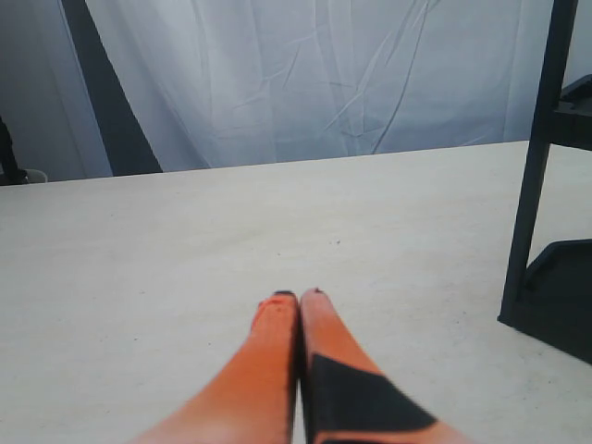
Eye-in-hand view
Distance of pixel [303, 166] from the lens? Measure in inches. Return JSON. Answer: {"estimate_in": 27.5}
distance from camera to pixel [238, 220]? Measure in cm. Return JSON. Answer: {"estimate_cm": 56.5}
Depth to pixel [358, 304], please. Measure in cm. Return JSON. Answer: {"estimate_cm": 41.1}
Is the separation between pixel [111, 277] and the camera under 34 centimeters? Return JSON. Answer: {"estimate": false}
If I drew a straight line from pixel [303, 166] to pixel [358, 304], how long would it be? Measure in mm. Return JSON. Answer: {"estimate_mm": 327}
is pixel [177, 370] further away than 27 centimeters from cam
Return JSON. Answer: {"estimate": true}
